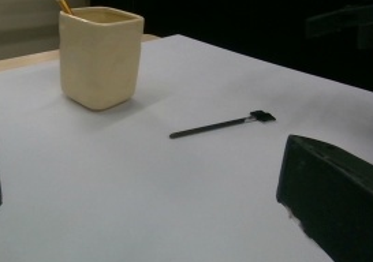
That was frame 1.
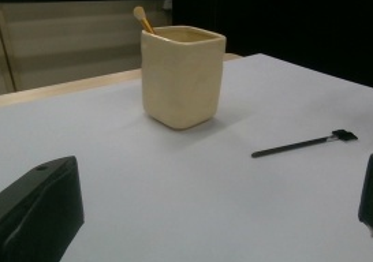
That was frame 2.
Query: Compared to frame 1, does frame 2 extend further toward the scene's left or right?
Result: Left.
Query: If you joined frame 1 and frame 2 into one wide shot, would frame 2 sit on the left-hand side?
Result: Yes.
